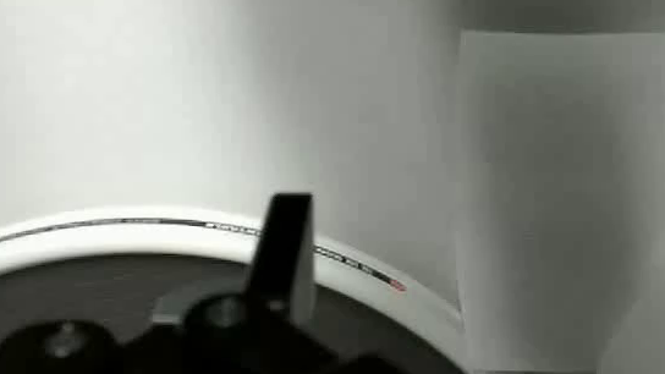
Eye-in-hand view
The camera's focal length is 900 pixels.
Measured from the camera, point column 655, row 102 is 40.9 cm away.
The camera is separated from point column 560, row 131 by 41.4 cm.
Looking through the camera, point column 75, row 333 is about 11.1 cm away.
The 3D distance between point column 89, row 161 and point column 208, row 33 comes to 8.2 cm.
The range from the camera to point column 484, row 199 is 42.4 cm.
